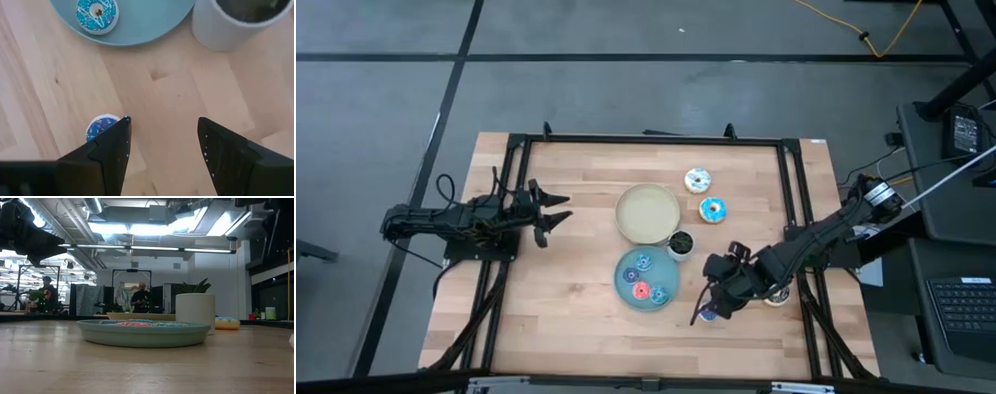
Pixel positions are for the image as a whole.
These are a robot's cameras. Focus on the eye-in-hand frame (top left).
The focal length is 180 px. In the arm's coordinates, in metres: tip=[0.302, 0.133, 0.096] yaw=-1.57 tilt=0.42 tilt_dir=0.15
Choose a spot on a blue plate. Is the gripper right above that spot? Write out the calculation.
Blue plate: at (139, 27)
Going straight down, the gripper lands at: (164, 117)
Offset right in the image ≈ -0.030 m
Offset up in the image ≈ 0.108 m
Image right, in the arm's axes = (cos(yaw), sin(yaw)) = (cos(-1.57), sin(-1.57)) = (0.001, -1.000)
Image up, in the arm's axes = (-sin(yaw), cos(yaw)) = (1.000, 0.001)
Move = offset right · image right + offset up · image up = -0.030 · (0.001, -1.000) + 0.108 · (1.000, 0.001) = (0.108, 0.030) m
New position = tip + move = (0.302, 0.133) + (0.108, 0.030) = (0.410, 0.163) m
Distance to move = √(0.108² + 0.030²) = 0.112 m
Lined up (within 0.02 m)? 0.112 ≥ 0.02, so no
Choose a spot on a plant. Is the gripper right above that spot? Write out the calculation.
Plant: at (232, 24)
Going straight down, the gripper lands at: (164, 117)
Offset right in the image ≈ 0.057 m
Offset up in the image ≈ 0.082 m
Image right, in the arm's axes = (cos(yaw), sin(yaw)) = (cos(-1.57), sin(-1.57)) = (0.001, -1.000)
Image up, in the arm's axes = (-sin(yaw), cos(yaw)) = (1.000, 0.001)
Move = offset right · image right + offset up · image up = 0.057 · (0.001, -1.000) + 0.082 · (1.000, 0.001) = (0.082, -0.057) m
New position = tip + move = (0.302, 0.133) + (0.082, -0.057) = (0.384, 0.076) m
Distance to move = √(0.082² + (-0.057)²) = 0.100 m
Lined up (within 0.02 m)? 0.100 ≥ 0.02, so no
